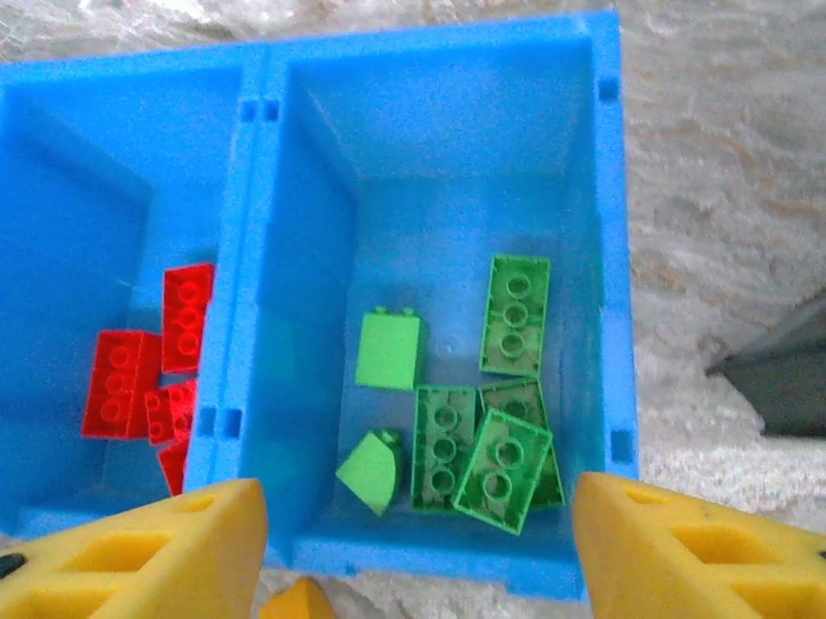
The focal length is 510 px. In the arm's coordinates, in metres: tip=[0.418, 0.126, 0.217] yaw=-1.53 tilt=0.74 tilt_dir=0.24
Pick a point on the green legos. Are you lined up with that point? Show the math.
Green legos: pixel (488, 427)
Where the gripper would land if lowered vertically: (476, 471)
Gap right in the picture: about 0.007 m
Gap up in the picture: about 0.020 m
Picture right, in the arm's axes = (cos(yaw), sin(yaw)) = (cos(-1.53), sin(-1.53)) = (0.041, -0.999)
Picture up, in the arm's axes = (-sin(yaw), cos(yaw)) = (0.999, 0.041)
Move = gap right * picture right + gap up * picture up = 0.007 * (0.041, -0.999) + 0.020 * (0.999, 0.041) = (0.020, -0.006) m
Target = tip + move = (0.418, 0.126) + (0.020, -0.006) = (0.438, 0.120) m
Distance to move = sqrt(0.020^2 + (-0.006)^2) = 0.021 m
Lined up (within 0.02 m)? 0.021 >= 0.02, so no
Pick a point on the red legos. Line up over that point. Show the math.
Red legos: pixel (129, 374)
Where the gripper would land if lowered vertically: (476, 471)
Gap right in the picture: about -0.209 m
Gap up in the picture: about 0.058 m
Picture right, in the arm's axes = (cos(yaw), sin(yaw)) = (cos(-1.53), sin(-1.53)) = (0.041, -0.999)
Picture up, in the arm's axes = (-sin(yaw), cos(yaw)) = (0.999, 0.041)
Move = gap right * picture right + gap up * picture up = -0.209 * (0.041, -0.999) + 0.058 * (0.999, 0.041) = (0.049, 0.211) m
Target = tip + move = (0.418, 0.126) + (0.049, 0.211) = (0.467, 0.337) m
Distance to move = sqrt(0.049^2 + 0.211^2) = 0.217 m
Already lined up (within 0.02 m)? 0.217 >= 0.02, so no
